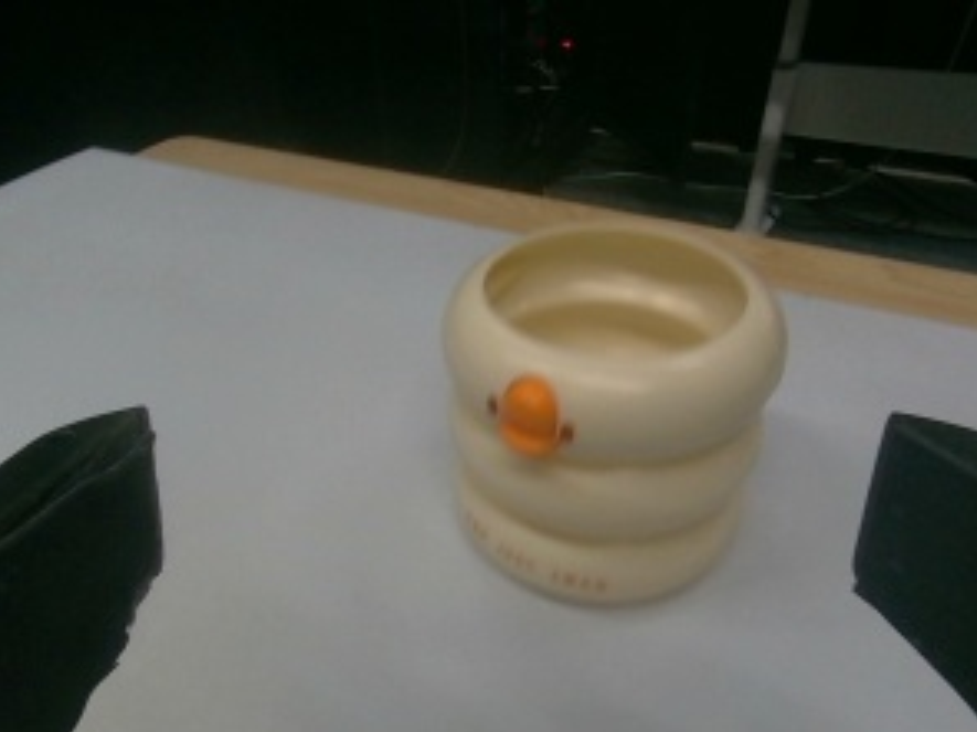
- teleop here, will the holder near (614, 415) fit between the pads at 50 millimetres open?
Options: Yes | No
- No
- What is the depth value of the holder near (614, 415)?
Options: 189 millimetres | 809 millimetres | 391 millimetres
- 189 millimetres
